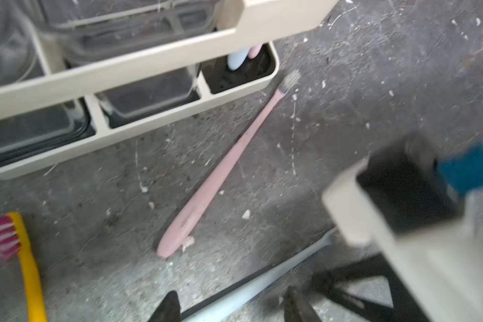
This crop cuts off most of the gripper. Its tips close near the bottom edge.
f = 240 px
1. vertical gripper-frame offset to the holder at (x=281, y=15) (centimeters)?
Up: 9.7 centimeters.
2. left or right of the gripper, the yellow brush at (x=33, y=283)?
Left.
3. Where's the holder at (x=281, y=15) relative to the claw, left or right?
Right.
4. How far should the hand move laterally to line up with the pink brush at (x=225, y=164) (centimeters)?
Left: 0.6 centimeters.
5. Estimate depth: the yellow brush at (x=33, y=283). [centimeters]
15.4 centimeters.
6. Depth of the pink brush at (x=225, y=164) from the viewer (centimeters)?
20.3 centimeters.
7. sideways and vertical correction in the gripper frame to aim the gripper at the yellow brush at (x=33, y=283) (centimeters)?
Left: 12.8 centimeters; down: 4.3 centimeters.
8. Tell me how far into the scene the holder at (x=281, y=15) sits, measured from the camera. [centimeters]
11.5 centimeters.
